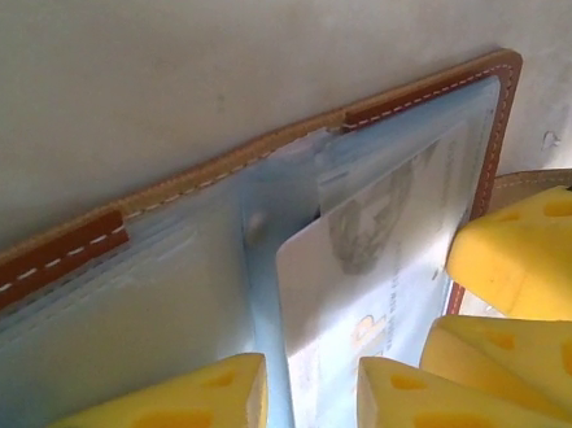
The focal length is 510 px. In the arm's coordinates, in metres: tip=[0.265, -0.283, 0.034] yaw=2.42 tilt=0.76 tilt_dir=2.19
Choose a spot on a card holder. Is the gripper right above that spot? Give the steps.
Card holder: pixel (152, 287)
Spot straight below the gripper: (292, 359)
Error right in the picture ≈ -0.020 m
Error up in the picture ≈ 0.024 m
Picture right, in the arm's axes = (cos(yaw), sin(yaw)) = (cos(2.42), sin(2.42)) = (-0.751, 0.661)
Picture up, in the arm's axes = (-sin(yaw), cos(yaw)) = (-0.661, -0.751)
Move = error right · picture right + error up · picture up = -0.020 · (-0.751, 0.661) + 0.024 · (-0.661, -0.751) = (-0.001, -0.031) m
Target = tip + move = (0.265, -0.283) + (-0.001, -0.031) = (0.264, -0.314) m
Length of the move = √((-0.001)² + (-0.031)²) = 0.031 m
Lined up (within 0.02 m)? 0.031 ≥ 0.02, so no
